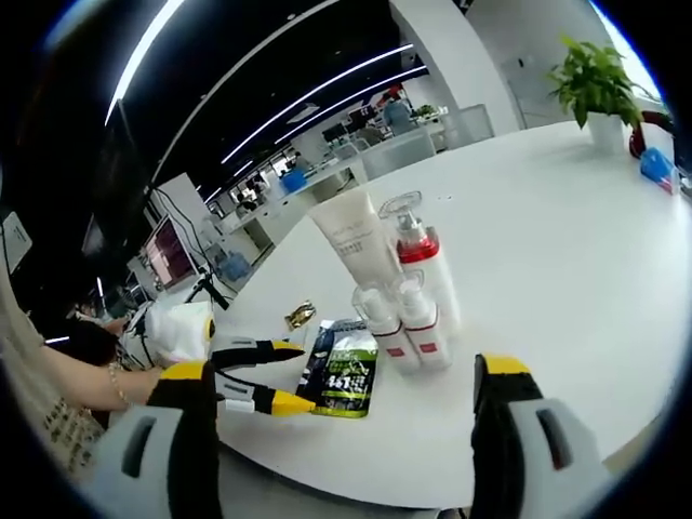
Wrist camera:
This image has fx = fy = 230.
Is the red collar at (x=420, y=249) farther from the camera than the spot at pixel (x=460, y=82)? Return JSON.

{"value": false}

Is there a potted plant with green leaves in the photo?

Yes, there is.

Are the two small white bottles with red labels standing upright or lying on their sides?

The two small bottles are standing upright.

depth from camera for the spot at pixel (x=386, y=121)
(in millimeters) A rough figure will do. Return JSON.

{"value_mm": 3434}

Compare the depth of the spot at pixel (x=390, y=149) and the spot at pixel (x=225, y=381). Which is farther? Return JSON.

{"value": "spot at pixel (x=390, y=149)"}

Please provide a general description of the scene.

The photo shows a white table in an office, viewed through a wide-angle lens with gripper jaws in the foreground. On the table are several white bottles and a tube, a black and green packet, a small gold-wrapped item and, further back, a leafy plant in a white pot. Desks, people and bright strip lights on a dark ceiling are visible in the background.

